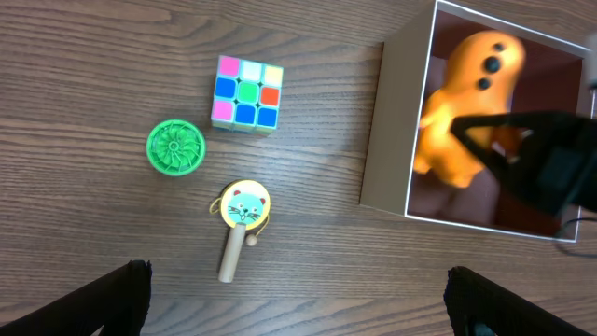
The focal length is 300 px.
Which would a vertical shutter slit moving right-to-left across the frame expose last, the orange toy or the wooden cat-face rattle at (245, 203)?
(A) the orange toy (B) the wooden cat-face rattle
B
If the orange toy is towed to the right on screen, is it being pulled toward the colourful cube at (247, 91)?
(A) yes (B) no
B
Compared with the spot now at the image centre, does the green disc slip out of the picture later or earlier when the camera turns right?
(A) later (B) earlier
B
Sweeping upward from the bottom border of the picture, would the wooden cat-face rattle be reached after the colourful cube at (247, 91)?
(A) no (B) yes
A
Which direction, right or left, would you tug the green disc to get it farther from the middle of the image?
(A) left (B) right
A
